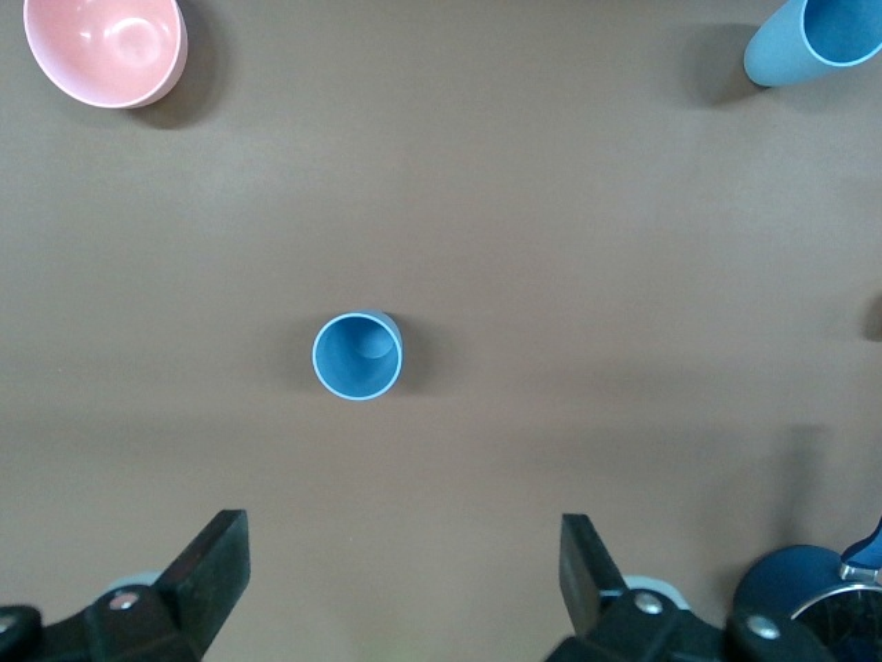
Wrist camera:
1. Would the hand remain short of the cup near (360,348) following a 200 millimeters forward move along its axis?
yep
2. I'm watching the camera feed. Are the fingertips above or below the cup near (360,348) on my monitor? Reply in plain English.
In the picture, the fingertips are below the cup near (360,348).
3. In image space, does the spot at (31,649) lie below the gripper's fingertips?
Yep.
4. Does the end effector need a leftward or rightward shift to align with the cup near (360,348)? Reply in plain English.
To reach the cup near (360,348), the hand has to go left.
